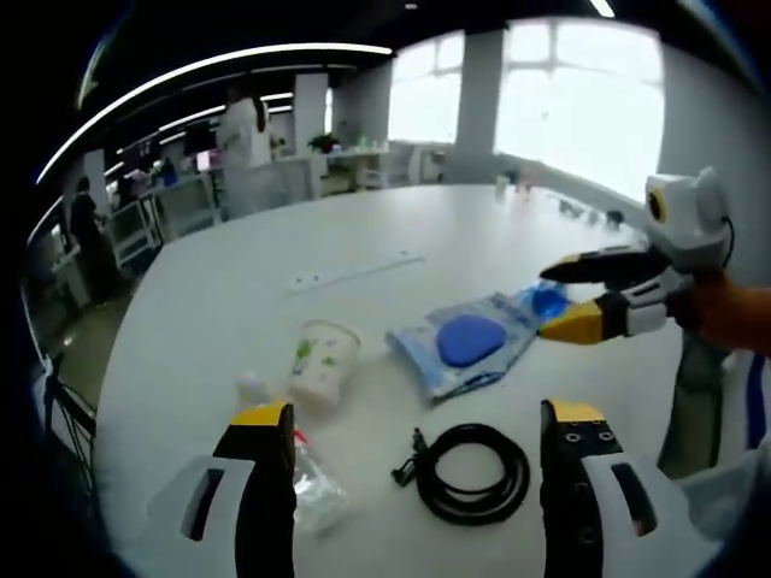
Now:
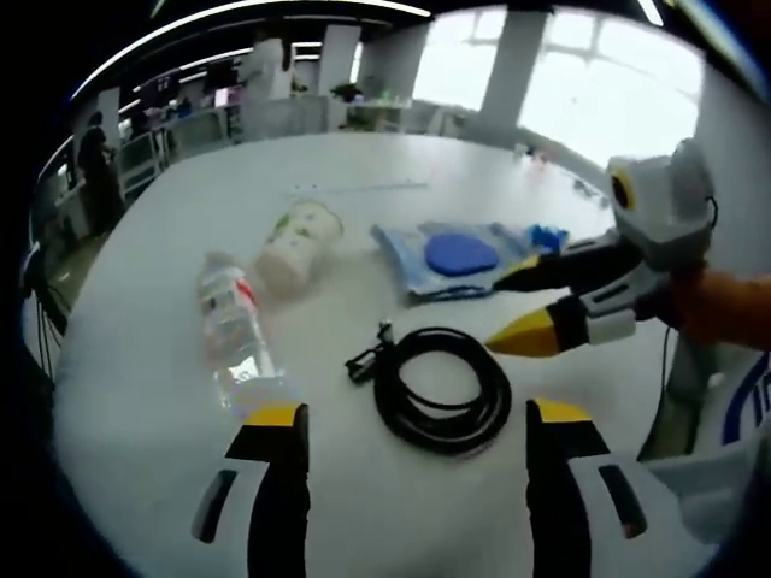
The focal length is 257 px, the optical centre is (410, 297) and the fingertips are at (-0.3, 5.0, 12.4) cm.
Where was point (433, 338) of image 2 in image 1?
[459, 434]
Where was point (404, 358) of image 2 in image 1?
[437, 455]
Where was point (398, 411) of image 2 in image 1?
[438, 499]
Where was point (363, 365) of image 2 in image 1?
[406, 472]
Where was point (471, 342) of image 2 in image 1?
[491, 431]
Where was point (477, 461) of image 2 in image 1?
[506, 527]
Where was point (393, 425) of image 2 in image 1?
[435, 512]
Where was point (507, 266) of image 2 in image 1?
[515, 341]
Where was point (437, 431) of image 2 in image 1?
[473, 511]
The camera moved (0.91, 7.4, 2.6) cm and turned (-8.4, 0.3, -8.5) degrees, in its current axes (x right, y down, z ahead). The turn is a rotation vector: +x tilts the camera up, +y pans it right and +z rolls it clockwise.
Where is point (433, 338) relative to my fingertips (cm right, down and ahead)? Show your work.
In image 1: (459, 434)
Lens distortion: too large to triangulate
Depth by eye ~ 21.9 cm
Right of the camera = (x - centre x) * depth / focal length = (433 - 410) * 21.9 / 257 = 2.0 cm
Down from the camera = (y - centre y) * depth / focal length = (338 - 297) * 21.9 / 257 = 3.5 cm
From the fingertips = (right, down, depth) - fingertips = (2.0, 3.5, 21.9) - (-0.3, 5.0, 12.4) = (2.3, -1.5, 9.5) cm
Is that point where the fingertips would close? no
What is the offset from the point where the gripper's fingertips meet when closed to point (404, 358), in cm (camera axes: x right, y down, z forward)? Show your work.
In image 1: (437, 455)
Lens distortion: too large to triangulate
Depth by eye ~ 20.3 cm
Right of the camera = (x - centre x) * depth / focal length = (404 - 410) * 20.3 / 257 = -0.5 cm
Down from the camera = (y - centre y) * depth / focal length = (358 - 297) * 20.3 / 257 = 4.8 cm
From the fingertips = (right, down, depth) - fingertips = (-0.5, 4.8, 20.3) - (-0.3, 5.0, 12.4) = (-0.2, -0.2, 7.9) cm
Is that point where the fingertips would close? no
